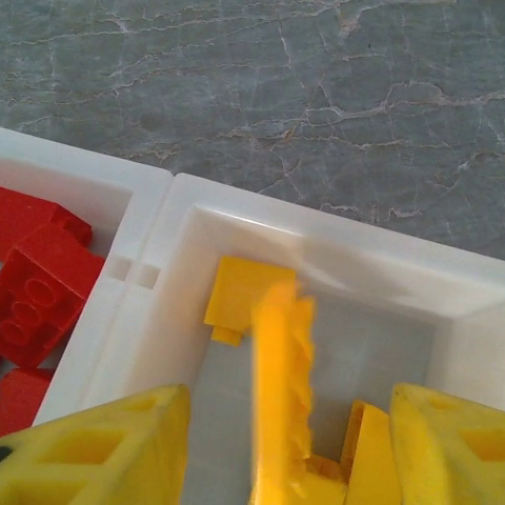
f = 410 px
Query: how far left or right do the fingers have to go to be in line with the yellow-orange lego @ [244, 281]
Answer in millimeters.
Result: left by 18
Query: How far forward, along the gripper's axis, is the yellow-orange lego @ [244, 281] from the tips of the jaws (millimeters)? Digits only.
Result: 73
